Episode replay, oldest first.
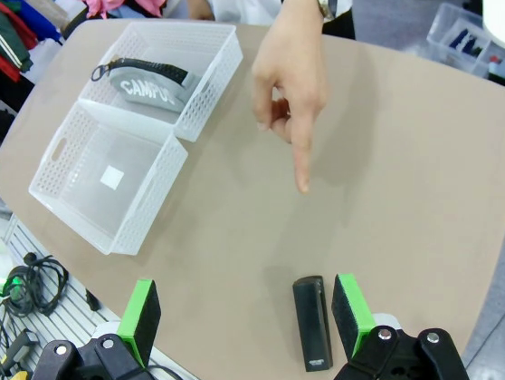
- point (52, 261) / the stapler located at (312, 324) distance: 27 in
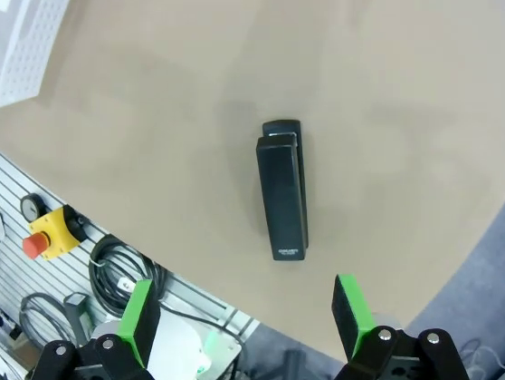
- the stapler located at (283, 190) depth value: 10 in
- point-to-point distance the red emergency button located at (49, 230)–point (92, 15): 14 in
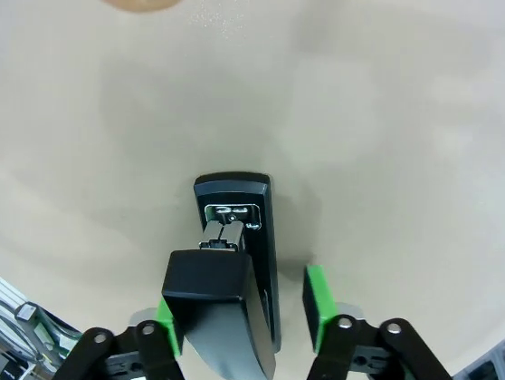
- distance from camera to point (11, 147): 6 in
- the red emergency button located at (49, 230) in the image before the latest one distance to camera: 19 in
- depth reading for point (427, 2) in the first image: 61 in
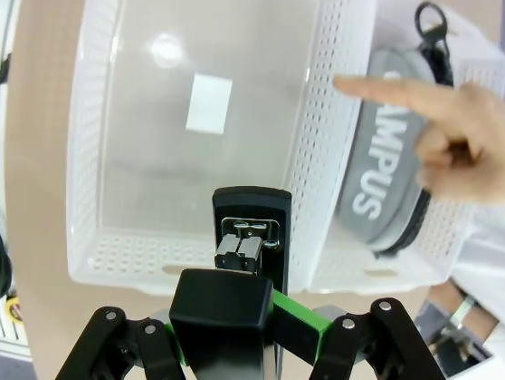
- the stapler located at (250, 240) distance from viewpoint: 5 in
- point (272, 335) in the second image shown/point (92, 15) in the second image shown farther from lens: point (272, 335) in the second image shown
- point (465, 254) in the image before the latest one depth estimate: 6 in
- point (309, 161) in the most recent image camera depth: 12 in
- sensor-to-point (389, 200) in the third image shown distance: 5 in
